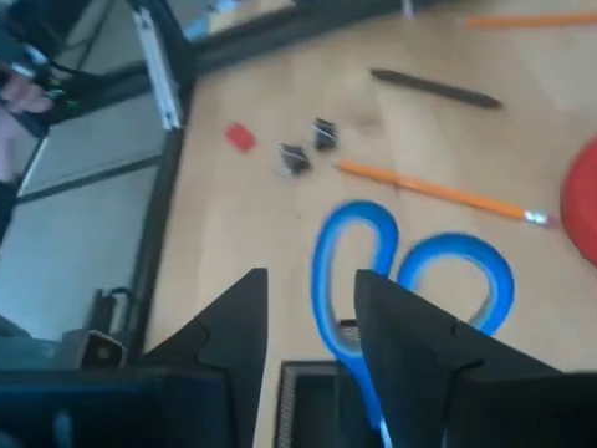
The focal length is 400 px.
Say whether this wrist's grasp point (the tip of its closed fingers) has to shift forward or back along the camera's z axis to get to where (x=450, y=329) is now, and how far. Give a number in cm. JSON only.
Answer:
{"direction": "back", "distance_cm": 3.7}

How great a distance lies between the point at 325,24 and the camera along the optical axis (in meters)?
0.536

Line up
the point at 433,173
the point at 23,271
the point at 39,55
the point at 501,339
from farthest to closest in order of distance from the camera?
the point at 23,271 → the point at 39,55 → the point at 433,173 → the point at 501,339

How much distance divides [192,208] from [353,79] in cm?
23.1

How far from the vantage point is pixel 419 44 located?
467 mm

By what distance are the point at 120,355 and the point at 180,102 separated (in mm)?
345

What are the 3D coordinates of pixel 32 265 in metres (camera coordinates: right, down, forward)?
(-1.119, 0.175, 1.666)

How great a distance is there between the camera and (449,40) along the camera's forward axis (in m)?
0.454

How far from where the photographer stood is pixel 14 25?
1.411 feet

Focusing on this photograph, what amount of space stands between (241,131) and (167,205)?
119mm

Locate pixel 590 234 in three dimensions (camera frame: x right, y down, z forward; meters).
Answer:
(0.181, 0.007, 0.259)

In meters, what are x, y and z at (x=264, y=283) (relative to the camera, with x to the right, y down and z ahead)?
(-0.008, 0.014, 0.094)

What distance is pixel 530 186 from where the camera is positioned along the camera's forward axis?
12.46 inches

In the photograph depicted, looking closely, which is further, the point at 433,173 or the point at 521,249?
the point at 433,173

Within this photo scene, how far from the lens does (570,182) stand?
11.17 inches

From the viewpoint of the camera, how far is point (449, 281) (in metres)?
0.290

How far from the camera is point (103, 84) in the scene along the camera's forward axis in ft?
2.022

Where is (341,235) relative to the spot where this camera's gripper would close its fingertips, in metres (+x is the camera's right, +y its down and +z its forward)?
(0.029, -0.009, 0.231)

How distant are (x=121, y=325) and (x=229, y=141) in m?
0.233

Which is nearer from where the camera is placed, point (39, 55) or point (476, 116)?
point (476, 116)

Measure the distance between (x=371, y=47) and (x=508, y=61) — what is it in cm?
15.4

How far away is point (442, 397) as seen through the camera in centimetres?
6.3

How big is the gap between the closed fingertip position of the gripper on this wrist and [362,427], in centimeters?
17.3

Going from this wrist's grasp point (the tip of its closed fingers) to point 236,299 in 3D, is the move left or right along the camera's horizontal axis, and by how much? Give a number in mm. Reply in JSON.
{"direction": "left", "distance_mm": 19}

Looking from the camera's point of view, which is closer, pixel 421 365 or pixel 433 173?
pixel 421 365

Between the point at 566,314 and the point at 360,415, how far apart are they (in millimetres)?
141

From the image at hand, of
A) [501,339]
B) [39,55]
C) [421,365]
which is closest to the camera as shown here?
[421,365]
